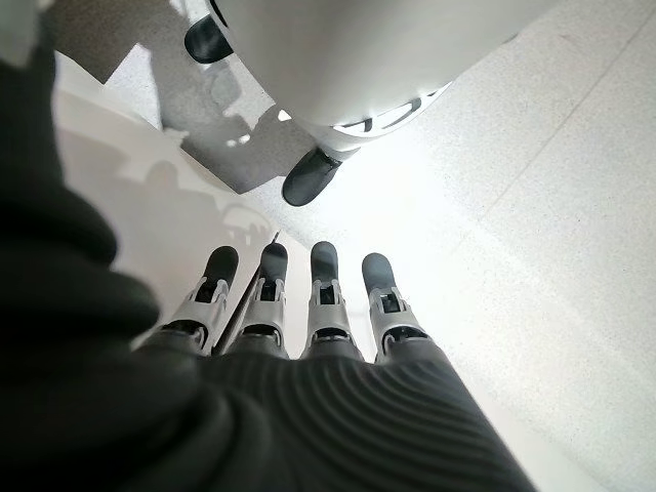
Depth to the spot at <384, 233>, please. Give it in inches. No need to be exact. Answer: 21 inches.
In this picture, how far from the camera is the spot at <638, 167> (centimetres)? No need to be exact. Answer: 53 centimetres.
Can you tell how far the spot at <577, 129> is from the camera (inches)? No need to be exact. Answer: 20 inches.
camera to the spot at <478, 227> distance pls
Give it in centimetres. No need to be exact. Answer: 54 centimetres.
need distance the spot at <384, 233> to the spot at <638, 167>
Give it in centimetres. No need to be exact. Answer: 46 centimetres.
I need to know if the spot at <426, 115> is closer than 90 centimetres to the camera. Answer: Yes.
